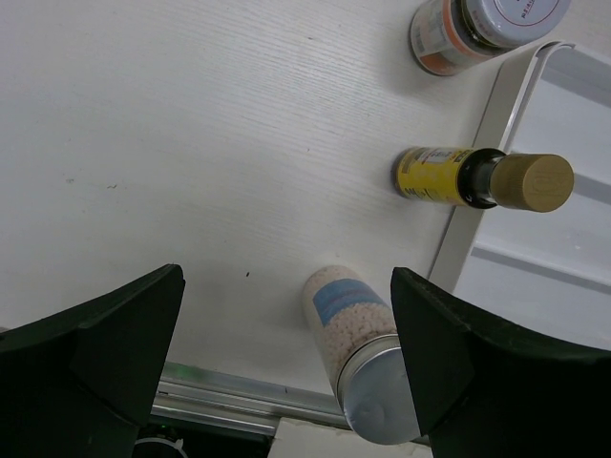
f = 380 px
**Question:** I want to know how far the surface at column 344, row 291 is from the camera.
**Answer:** 0.265 m.

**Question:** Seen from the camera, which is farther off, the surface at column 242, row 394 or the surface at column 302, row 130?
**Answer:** The surface at column 242, row 394.

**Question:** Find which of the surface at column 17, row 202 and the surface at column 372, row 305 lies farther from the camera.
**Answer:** The surface at column 17, row 202.

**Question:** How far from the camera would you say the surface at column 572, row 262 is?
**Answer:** 0.352 m.

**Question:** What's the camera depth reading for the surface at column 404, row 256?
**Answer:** 0.336 m.

